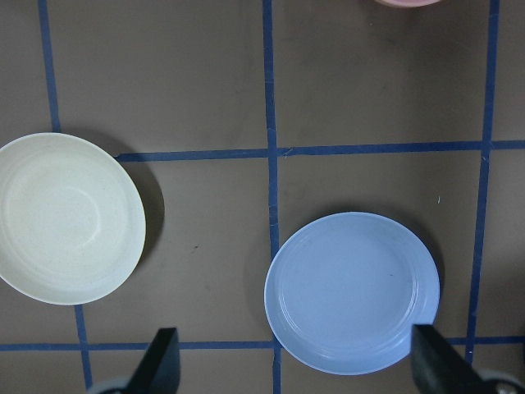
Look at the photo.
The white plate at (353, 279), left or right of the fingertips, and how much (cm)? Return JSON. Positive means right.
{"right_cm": 9}
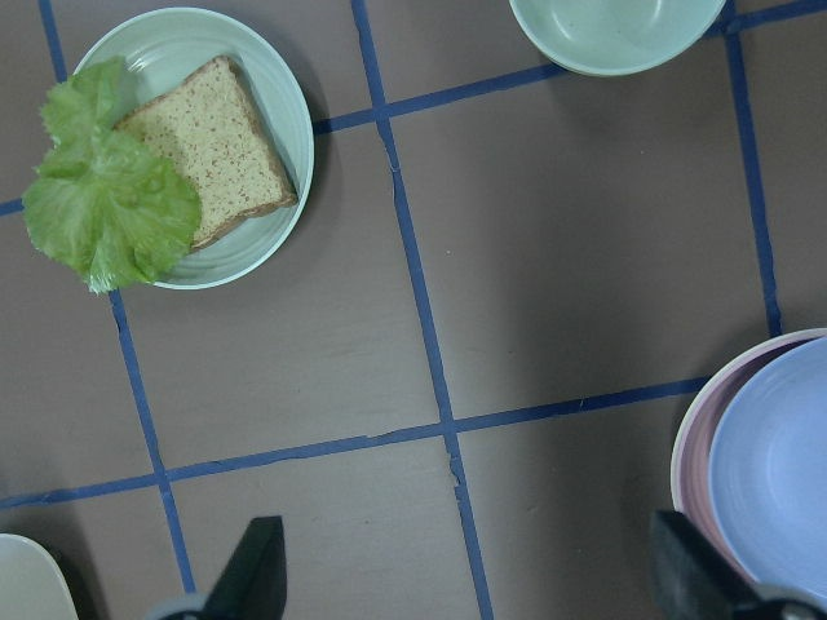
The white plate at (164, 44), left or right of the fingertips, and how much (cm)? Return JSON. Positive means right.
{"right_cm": -20}
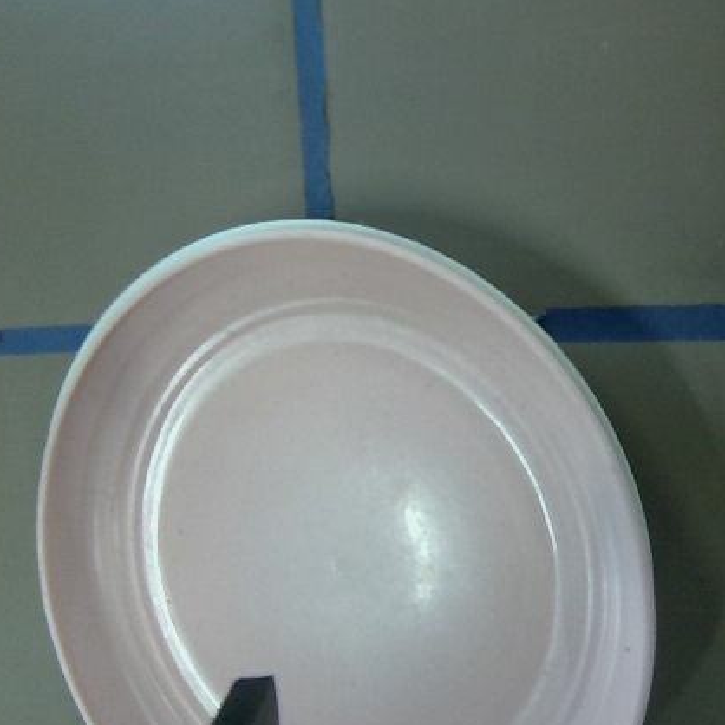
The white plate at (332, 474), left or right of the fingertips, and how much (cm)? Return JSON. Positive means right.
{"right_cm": -5}
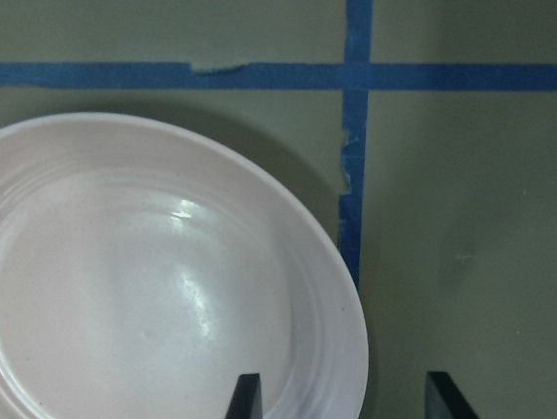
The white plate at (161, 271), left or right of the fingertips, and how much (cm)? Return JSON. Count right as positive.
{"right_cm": -8}
